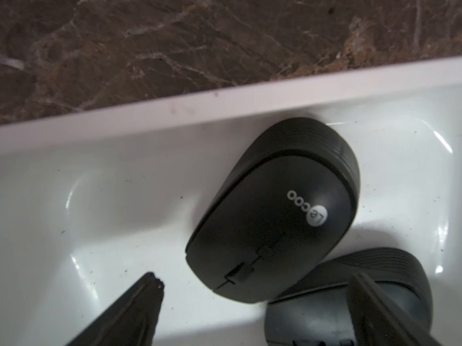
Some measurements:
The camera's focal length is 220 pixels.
Input: Across and up/down, how far is the white logo @ column 315, row 212 from where the TCP is pointing?
Output: You'd go 2.4 centimeters right and 3.0 centimeters up.
Input: Across and up/down, how far is the black mouse @ column 309, row 328 from where the TCP is pointing?
Output: You'd go 2.8 centimeters right and 3.6 centimeters down.
Input: How far past the fingertips, in the pointing direction, is the white logo @ column 315, row 212?
Output: Approximately 0.8 centimeters.
